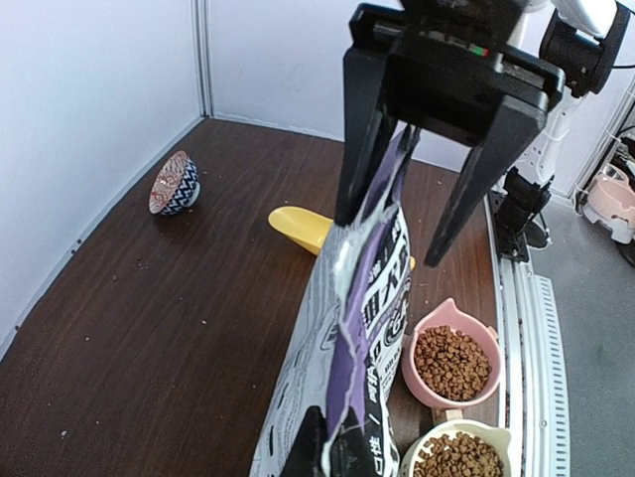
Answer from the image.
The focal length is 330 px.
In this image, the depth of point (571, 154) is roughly 0.65 meters.
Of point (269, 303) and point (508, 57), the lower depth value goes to point (508, 57).
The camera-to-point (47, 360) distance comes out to 0.34 meters.
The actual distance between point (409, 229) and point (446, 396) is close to 0.31 meters.
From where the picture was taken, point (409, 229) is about 0.58 meters away.
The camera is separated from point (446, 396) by 0.35 meters.
